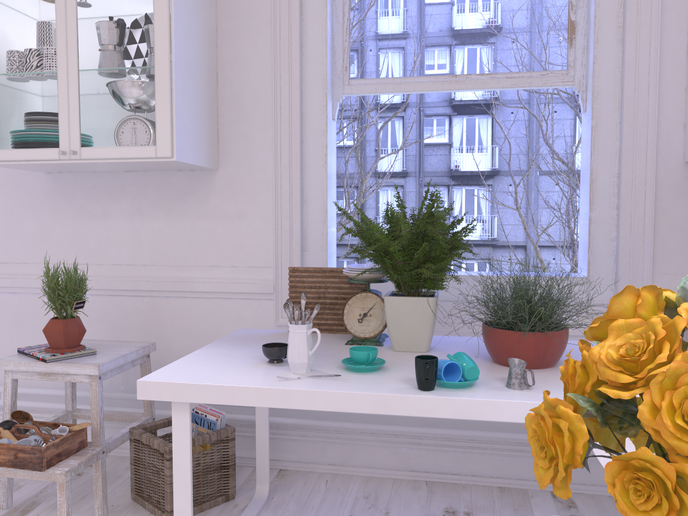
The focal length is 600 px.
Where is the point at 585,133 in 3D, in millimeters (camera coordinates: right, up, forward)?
(954, 492, 2353)

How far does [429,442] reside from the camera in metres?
2.40

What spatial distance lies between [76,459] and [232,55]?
1.63 metres

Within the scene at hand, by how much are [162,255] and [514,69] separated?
1661 millimetres

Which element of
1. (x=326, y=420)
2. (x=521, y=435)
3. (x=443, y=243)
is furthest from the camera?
(x=326, y=420)

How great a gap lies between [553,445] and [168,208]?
2319mm

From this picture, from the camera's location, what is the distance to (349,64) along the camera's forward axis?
2.52m

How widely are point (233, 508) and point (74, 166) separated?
144 cm

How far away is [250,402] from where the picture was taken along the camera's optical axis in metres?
1.46

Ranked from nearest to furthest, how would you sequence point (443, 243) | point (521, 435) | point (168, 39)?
point (443, 243)
point (168, 39)
point (521, 435)

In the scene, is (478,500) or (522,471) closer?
(478,500)

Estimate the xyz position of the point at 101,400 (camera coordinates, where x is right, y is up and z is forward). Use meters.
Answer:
(-0.84, -0.49, 2.06)

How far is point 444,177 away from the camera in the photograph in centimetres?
560

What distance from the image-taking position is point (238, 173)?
2.49 meters

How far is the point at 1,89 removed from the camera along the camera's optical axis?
2.22 meters

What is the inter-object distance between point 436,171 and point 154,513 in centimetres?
422

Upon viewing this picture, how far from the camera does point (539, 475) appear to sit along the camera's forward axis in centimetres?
47

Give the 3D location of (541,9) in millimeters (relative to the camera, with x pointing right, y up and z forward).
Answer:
(785, 985, 2365)

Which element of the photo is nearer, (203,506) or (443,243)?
(443,243)

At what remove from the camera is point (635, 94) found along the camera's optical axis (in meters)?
2.18

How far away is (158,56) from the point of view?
2.10 meters

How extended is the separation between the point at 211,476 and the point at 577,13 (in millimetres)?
2232

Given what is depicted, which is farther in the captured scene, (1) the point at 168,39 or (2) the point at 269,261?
(2) the point at 269,261
